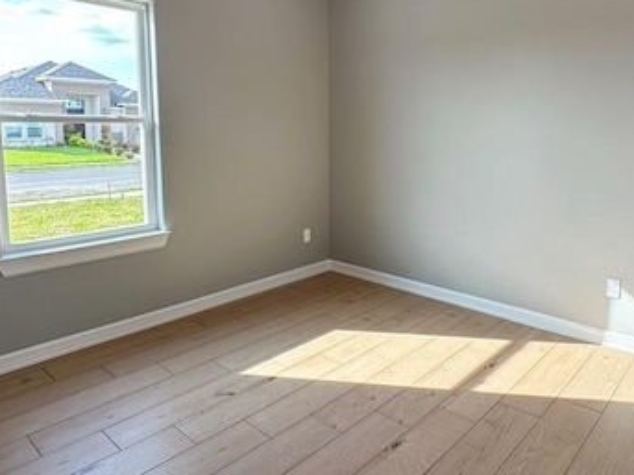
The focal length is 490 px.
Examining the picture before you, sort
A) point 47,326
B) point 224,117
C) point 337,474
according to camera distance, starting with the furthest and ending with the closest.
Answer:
point 224,117, point 47,326, point 337,474

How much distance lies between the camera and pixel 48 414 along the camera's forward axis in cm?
243

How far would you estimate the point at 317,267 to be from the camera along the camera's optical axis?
4394 mm

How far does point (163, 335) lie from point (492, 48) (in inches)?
111

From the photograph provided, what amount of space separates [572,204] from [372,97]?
5.68 feet

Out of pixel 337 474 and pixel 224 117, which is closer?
pixel 337 474

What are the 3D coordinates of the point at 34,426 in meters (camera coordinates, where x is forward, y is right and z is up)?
(2.35, -1.22, -0.80)

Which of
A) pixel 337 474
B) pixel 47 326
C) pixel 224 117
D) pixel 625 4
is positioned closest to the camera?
pixel 337 474

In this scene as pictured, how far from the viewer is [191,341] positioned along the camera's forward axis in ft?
10.3

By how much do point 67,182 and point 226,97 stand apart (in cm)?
118

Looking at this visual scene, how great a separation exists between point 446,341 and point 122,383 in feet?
5.94

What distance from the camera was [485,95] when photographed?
3.13m

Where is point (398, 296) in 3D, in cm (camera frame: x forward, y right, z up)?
(379, 64, -43)

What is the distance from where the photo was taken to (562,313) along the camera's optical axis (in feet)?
9.94

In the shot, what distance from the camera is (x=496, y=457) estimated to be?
2.00m

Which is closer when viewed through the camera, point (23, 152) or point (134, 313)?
point (23, 152)

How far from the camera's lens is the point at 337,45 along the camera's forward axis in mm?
3970

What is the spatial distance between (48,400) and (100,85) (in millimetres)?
1732

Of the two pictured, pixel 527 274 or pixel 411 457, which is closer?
pixel 411 457

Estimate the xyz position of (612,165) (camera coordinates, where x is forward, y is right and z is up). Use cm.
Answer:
(264, 170, 42)

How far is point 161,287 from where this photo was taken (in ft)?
11.1

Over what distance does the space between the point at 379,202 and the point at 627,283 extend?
6.08 ft

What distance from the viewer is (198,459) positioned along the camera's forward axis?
2.08m
